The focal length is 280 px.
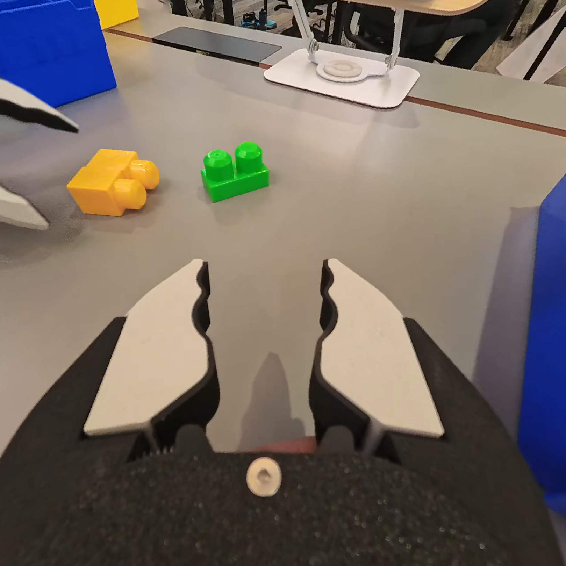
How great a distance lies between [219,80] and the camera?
455 mm

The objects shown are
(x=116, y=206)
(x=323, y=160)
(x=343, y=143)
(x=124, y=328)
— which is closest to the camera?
(x=124, y=328)

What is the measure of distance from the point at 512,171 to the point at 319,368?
39.1 cm

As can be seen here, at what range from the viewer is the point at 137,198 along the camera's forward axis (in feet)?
0.844

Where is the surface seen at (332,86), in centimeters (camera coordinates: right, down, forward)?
(7.5, -30.6, 44.2)

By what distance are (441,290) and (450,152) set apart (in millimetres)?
216

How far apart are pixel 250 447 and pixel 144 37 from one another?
2.539ft

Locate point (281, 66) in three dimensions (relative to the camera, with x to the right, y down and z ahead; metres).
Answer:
(-0.005, -0.372, 0.483)

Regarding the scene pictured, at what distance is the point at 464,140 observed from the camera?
372 mm

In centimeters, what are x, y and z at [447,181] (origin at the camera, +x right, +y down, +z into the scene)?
(17.8, -11.1, 31.9)

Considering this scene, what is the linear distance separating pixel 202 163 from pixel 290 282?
194 millimetres

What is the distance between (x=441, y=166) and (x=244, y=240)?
0.251 metres

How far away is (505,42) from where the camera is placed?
9.286 feet

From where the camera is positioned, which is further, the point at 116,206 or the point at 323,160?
the point at 323,160

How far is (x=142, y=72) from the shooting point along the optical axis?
18.27 inches

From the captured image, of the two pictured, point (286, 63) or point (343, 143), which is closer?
point (343, 143)

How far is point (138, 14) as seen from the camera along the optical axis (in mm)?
657

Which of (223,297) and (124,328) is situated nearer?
(124,328)

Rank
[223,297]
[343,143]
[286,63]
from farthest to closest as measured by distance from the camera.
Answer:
[286,63]
[343,143]
[223,297]

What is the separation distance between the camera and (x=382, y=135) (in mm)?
372

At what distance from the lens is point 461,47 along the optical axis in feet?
4.678

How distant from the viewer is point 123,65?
18.74 inches

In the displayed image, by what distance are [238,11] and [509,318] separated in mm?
4368
